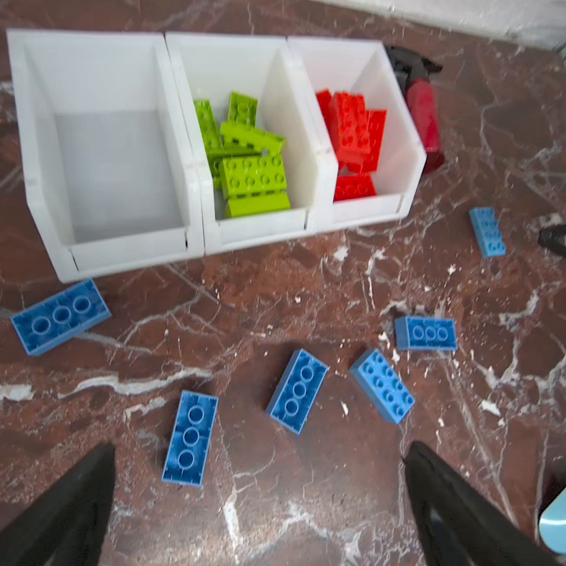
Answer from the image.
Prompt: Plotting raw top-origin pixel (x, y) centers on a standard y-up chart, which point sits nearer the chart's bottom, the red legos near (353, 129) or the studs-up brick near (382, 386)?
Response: the red legos

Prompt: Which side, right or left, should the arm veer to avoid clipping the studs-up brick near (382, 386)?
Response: left

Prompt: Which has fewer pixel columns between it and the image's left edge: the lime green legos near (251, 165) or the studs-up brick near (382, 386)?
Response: the lime green legos

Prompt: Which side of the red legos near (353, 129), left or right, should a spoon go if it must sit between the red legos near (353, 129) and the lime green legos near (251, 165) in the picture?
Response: left

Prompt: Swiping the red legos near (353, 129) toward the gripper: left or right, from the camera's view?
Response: left

